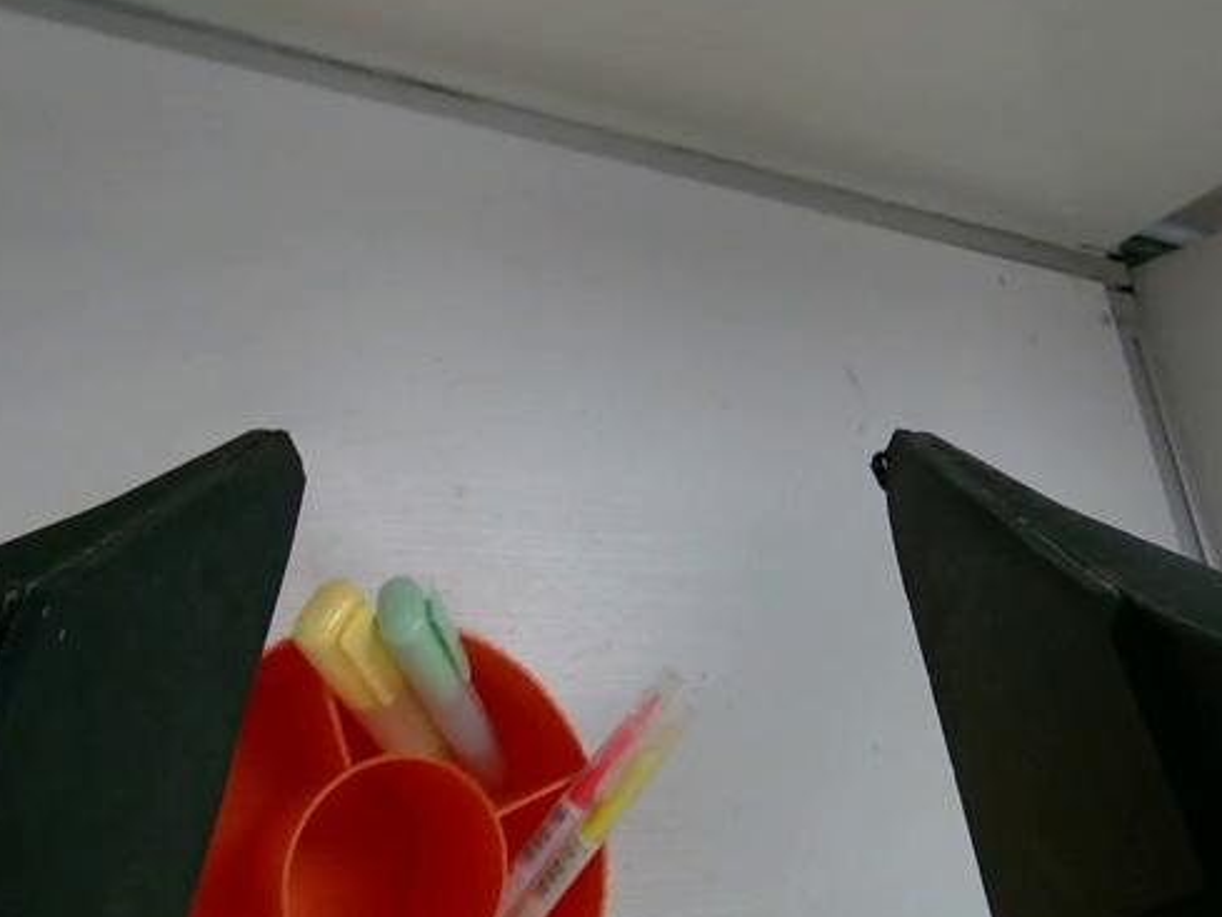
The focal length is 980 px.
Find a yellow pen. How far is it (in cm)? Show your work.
Position in the image: (336, 628)
Edges: (342, 701), (396, 664)
Size in the image = sqrt((396 - 342)^2 + (701 - 664)^2) = 65 px
Real size: about 1.9 cm
Distance = focal length * real size / size in the image = 980 * 1.9 / 65 = 28.6 cm
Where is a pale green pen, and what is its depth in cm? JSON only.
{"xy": [418, 635], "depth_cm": 28.9}
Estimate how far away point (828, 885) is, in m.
0.45
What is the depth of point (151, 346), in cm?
41.1
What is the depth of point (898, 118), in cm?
60.1
